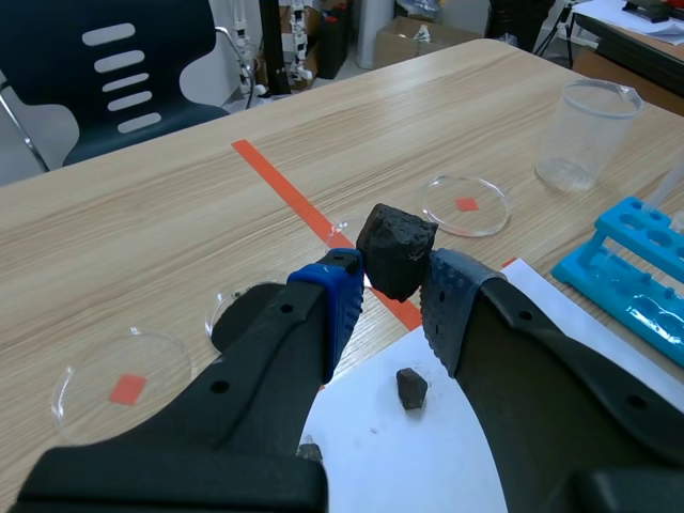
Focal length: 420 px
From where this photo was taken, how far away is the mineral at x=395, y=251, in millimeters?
140
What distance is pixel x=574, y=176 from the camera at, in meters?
0.454
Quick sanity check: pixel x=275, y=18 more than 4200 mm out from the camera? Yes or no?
No.
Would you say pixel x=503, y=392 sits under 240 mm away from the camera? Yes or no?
Yes.
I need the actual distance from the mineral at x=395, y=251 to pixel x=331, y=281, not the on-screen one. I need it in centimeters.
3.1
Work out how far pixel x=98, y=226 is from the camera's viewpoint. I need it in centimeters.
40.1
